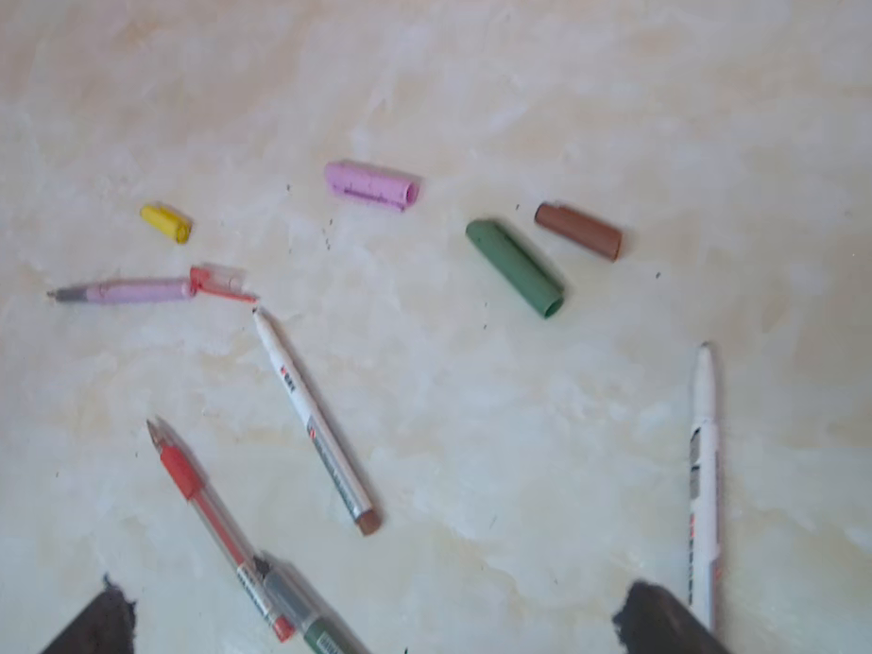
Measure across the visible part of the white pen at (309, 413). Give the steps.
Real size ≈ 12.6 cm
Opposite edges: (253, 311), (374, 531)
Size in the image = √((374 - 253)² + (531 - 311)²) = 251 px
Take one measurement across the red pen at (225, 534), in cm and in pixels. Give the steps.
Real size ≈ 13.8 cm
Opposite edges: (149, 419), (291, 635)
Size in the image = √((291 - 149)² + (635 - 419)²) = 258 px
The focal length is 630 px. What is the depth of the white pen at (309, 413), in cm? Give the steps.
Depth = focal length · real size / size in the image = 630 · 12.6 / 251 = 31.6 cm
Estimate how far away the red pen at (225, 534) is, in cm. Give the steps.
Depth = focal length · real size / size in the image = 630 · 13.8 / 258 = 33.7 cm
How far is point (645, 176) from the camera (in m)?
0.30
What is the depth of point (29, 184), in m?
0.49
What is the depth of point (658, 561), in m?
0.24
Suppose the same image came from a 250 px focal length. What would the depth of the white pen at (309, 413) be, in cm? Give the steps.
Depth = focal length · real size / size in the image = 250 · 12.6 / 251 = 12.5 cm
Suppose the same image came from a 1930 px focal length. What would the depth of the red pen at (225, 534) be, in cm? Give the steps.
Depth = focal length · real size / size in the image = 1930 · 13.8 / 258 = 103.2 cm
